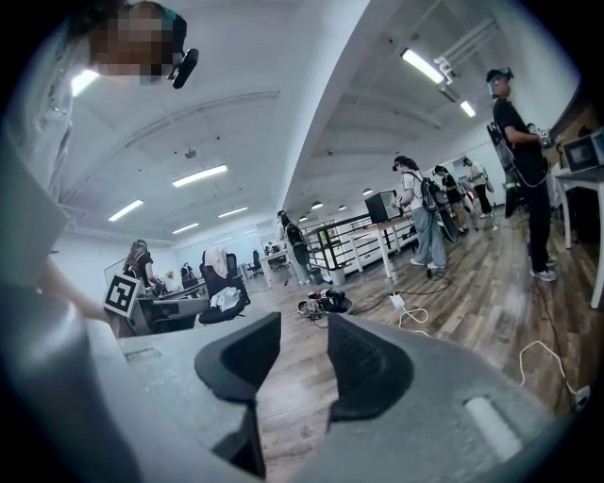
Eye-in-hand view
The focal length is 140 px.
For this image, determine the depth of the black office chair near (236, 284). Roughly is fine. approximately 1.7 m
What is the distance between the camera and the spot at pixel (402, 255)? Roughly is fine. approximately 2.6 m
Is the spot at pixel (261, 297) nearer to the point the photo was taken from than the spot at pixel (285, 344)? Answer yes or no. no
What is the distance between the camera and the white power strip near (397, 302)? Roughly is fine. approximately 1.2 m
What's the distance from my viewpoint to the spot at pixel (421, 302)? Roughly is fine. approximately 1.1 m
